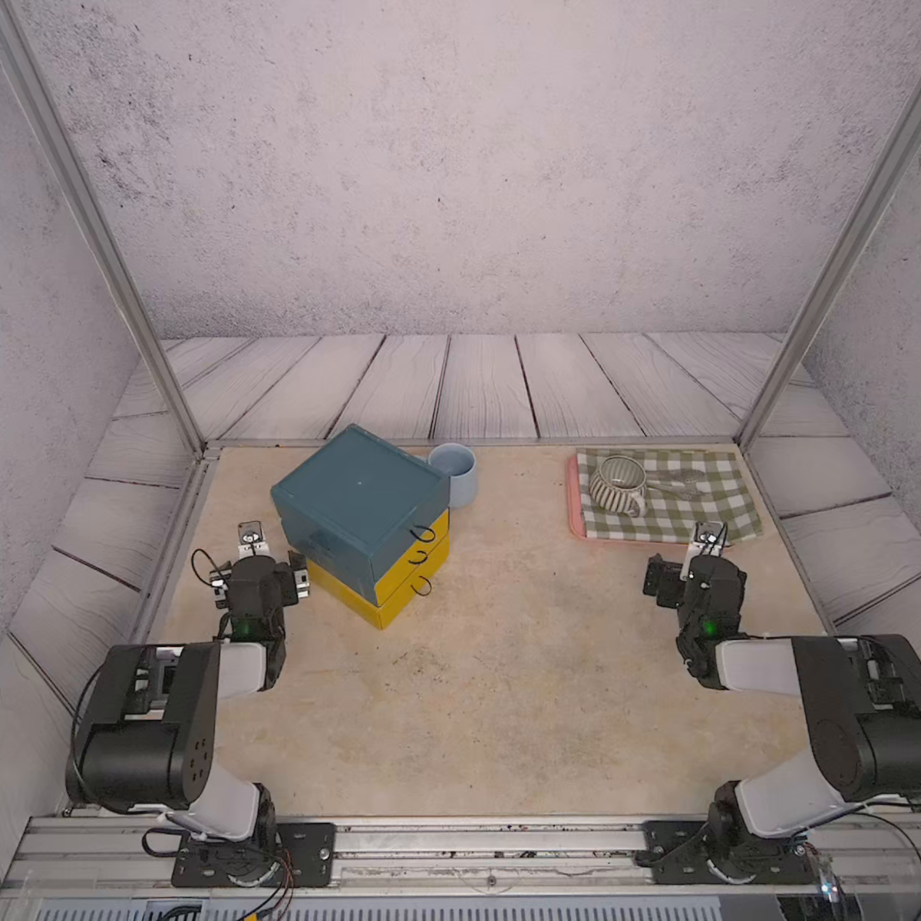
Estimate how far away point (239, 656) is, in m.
0.67
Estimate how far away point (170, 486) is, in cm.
118.8
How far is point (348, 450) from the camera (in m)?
0.93
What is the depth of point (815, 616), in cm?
97.6
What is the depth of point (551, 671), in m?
0.91
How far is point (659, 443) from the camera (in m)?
1.26
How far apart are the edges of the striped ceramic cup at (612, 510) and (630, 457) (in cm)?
12.1
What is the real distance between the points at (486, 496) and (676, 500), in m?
0.37
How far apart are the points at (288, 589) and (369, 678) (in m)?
0.19
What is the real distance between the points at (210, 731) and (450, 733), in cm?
44.3
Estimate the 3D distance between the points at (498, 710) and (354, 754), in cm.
21.9
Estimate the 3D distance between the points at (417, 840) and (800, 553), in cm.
86.0
